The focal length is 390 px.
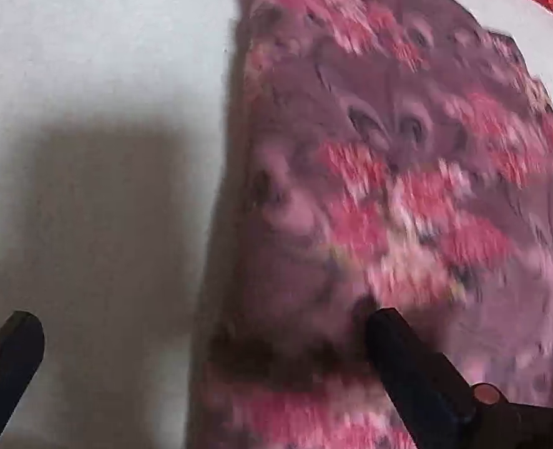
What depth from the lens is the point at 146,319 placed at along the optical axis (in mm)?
137

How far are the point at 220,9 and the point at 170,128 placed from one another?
0.320ft

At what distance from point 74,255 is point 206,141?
7.7 cm

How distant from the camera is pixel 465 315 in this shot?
0.12 metres

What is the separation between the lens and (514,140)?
15.8cm

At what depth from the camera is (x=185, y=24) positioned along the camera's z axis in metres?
0.20

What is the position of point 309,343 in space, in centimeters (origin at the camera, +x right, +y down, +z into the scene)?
(1.1, 3.6, 11.3)

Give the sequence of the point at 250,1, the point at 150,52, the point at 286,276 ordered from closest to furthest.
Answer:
1. the point at 286,276
2. the point at 150,52
3. the point at 250,1

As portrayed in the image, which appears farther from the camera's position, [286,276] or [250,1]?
[250,1]

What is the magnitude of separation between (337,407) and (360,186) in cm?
7.3

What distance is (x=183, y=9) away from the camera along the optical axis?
201mm

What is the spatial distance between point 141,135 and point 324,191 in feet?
0.30

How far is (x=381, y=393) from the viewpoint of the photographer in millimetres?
118

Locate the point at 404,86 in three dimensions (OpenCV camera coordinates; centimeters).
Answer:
(5.7, -5.7, 15.2)

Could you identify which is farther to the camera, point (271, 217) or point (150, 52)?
point (150, 52)

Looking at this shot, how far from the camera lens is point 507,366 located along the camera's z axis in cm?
13.0

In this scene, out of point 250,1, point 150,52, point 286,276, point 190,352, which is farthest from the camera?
point 250,1

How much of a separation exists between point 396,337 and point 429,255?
1.51 inches

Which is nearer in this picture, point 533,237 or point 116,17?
point 533,237

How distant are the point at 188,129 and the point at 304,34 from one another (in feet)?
0.22

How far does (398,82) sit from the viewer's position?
15.2 centimetres

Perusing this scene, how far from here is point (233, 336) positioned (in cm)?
12.1

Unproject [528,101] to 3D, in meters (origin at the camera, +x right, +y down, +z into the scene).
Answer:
(0.155, -0.069, 0.187)
